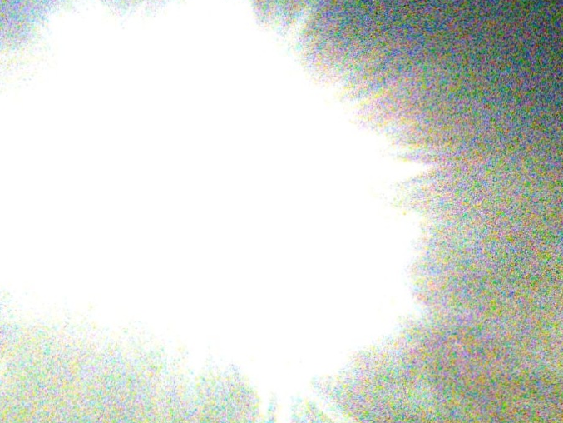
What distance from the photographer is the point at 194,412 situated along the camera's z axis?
16.6m

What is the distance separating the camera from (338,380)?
61.8 ft

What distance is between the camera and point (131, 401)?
17243 millimetres

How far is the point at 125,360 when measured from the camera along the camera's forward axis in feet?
66.4

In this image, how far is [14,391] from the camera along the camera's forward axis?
1776 cm

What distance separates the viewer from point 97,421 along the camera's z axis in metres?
16.1

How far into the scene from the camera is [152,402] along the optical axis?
662 inches

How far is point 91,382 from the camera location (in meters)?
18.9

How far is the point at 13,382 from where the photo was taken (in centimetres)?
1890
